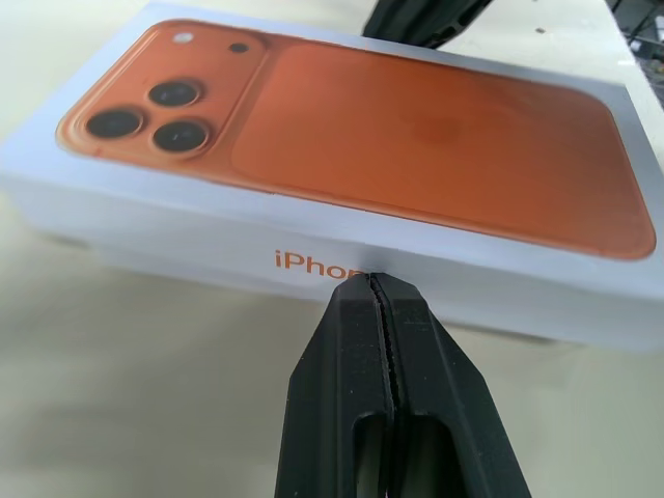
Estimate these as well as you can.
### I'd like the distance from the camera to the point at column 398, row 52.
About 139 mm.

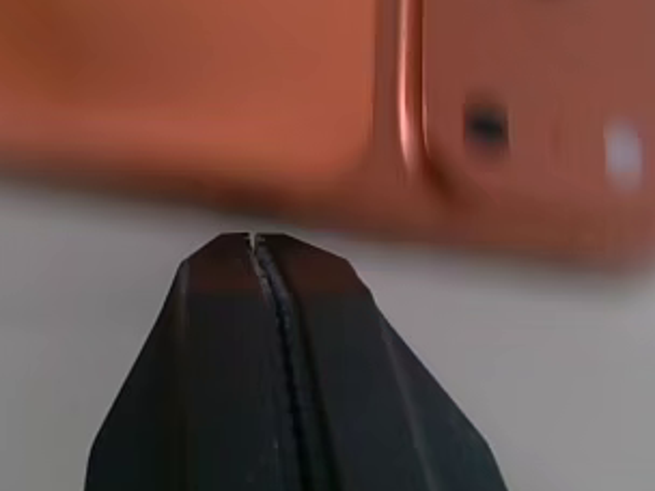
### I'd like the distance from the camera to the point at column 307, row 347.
About 69 mm.

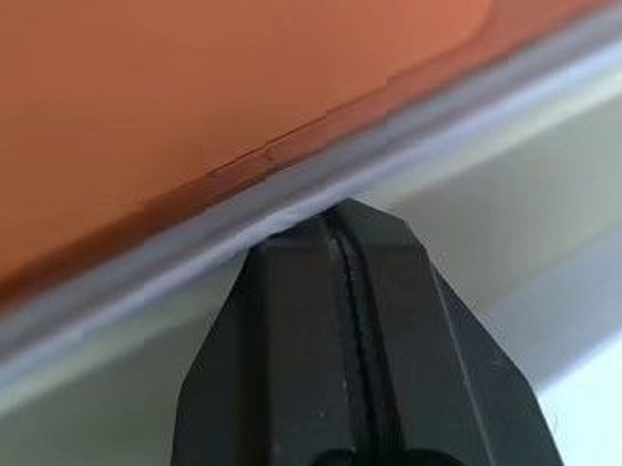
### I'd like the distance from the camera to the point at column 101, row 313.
About 78 mm.

